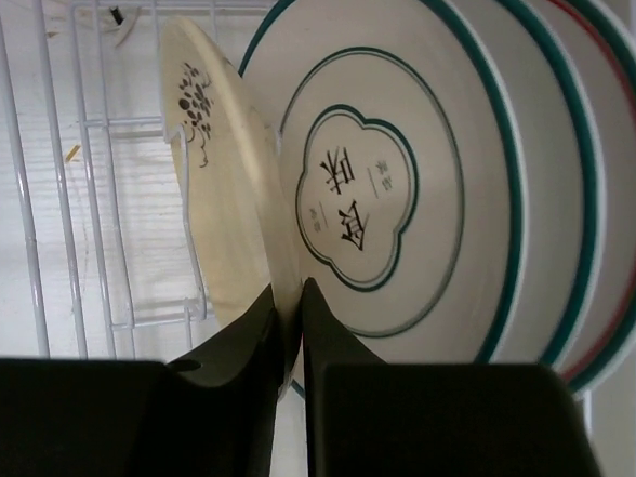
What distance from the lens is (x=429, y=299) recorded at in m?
0.147

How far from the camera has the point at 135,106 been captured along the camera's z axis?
0.245 m

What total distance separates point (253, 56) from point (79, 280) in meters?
0.164

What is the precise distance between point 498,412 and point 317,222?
0.166m

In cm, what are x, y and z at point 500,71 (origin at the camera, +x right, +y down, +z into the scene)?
(4.8, -4.4, 11.1)

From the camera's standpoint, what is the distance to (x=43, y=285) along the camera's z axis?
0.799 feet

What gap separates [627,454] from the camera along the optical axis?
32.0 centimetres

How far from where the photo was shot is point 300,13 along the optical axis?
17.2cm

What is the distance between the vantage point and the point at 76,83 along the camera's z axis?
9.36 inches

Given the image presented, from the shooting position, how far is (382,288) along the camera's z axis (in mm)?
167

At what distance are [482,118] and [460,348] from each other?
0.069 m

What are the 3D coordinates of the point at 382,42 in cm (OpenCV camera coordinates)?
(2.2, -6.7, 14.6)

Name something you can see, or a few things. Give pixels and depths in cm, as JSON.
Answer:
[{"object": "red-rimmed plate", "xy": [615, 202], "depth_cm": 11.4}, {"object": "rack", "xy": [60, 190], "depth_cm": 24.1}]

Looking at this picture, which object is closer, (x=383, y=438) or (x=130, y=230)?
(x=383, y=438)

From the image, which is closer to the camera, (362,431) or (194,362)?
(362,431)

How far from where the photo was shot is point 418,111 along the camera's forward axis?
0.141 meters

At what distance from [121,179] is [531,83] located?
0.219 m

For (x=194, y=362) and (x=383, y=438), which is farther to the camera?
(x=194, y=362)
